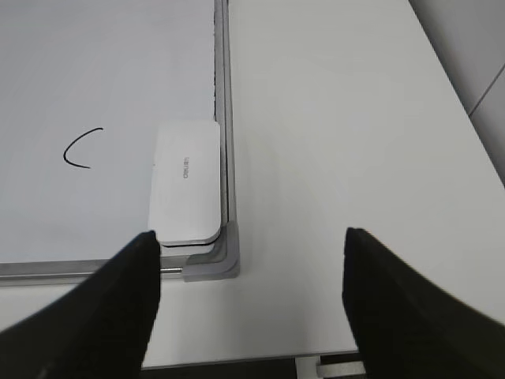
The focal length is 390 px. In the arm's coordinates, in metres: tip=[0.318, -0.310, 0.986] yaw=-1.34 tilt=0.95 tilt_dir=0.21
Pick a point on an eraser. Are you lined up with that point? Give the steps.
Eraser: at (187, 178)
Spot straight below the gripper: (236, 342)
Offset right in the image ≈ -0.045 m
Offset up in the image ≈ 0.130 m
Image right, in the arm's axes = (cos(yaw), sin(yaw)) = (cos(-1.34), sin(-1.34)) = (0.229, -0.973)
Image up, in the arm's axes = (-sin(yaw), cos(yaw)) = (0.973, 0.229)
Move = offset right * image right + offset up * image up = -0.045 * (0.229, -0.973) + 0.130 * (0.973, 0.229) = (0.116, 0.074) m
Goal = tip + move = (0.318, -0.310) + (0.116, 0.074) = (0.434, -0.236) m
Distance to move = sqrt(0.116^2 + 0.074^2) = 0.138 m
Lined up (within 0.02 m)? 0.138 >= 0.02, so no
